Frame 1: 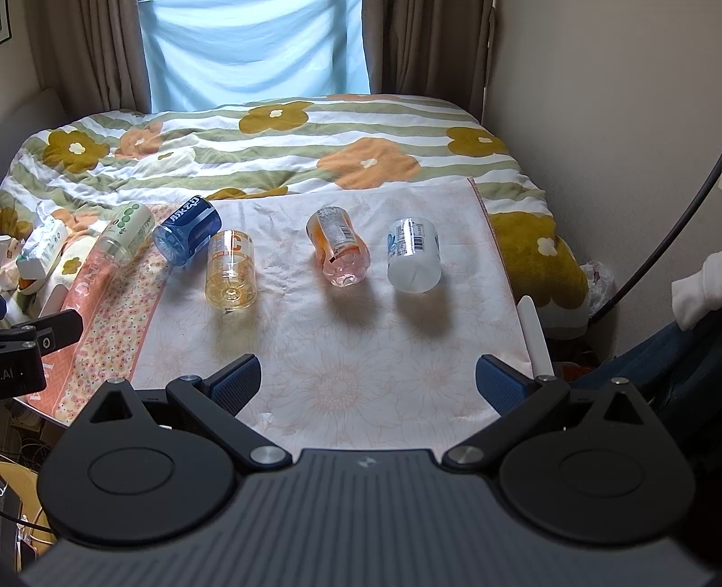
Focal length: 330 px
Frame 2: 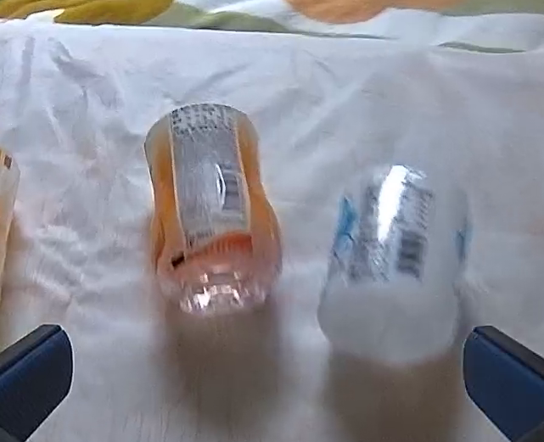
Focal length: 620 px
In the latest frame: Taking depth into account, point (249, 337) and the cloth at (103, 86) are 7.4in apart.
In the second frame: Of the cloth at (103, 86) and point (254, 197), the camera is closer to point (254, 197).
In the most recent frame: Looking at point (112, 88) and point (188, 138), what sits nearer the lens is point (188, 138).
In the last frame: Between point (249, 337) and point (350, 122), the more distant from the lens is point (350, 122).
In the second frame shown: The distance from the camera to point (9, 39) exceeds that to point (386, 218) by 5.5in.
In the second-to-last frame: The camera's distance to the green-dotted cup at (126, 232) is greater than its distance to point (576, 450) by 13.3in.
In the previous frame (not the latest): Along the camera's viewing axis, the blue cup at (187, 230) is 15.3in out.
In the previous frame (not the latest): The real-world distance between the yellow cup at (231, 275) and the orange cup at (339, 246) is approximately 4.7in.
